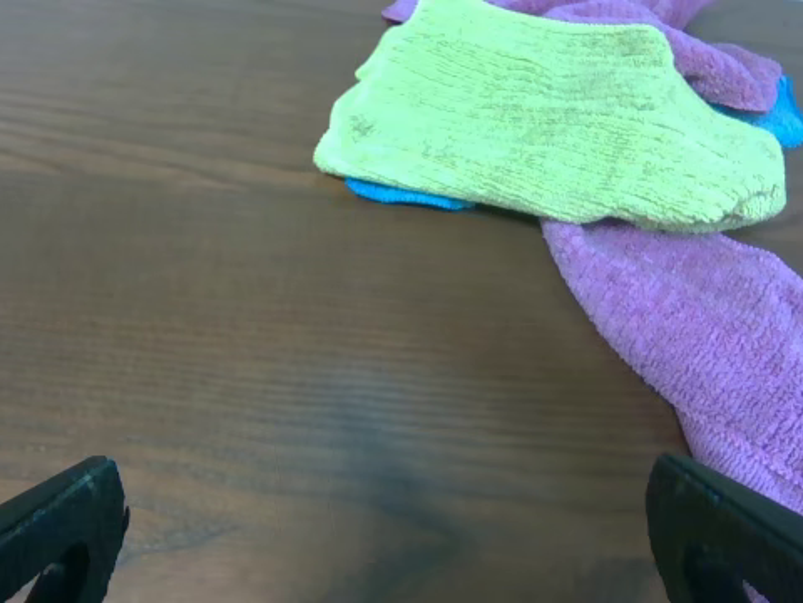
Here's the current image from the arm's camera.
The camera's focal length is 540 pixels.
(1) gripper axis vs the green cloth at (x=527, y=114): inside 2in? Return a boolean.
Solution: False
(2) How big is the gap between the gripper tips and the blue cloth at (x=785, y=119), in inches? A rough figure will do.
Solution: I'd put it at 16in.
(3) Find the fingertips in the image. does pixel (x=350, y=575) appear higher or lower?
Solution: In the image, pixel (x=350, y=575) appears lower than the fingertips.
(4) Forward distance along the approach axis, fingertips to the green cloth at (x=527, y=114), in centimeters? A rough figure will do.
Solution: That'd be 24cm.
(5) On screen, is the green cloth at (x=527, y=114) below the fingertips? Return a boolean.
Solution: False.
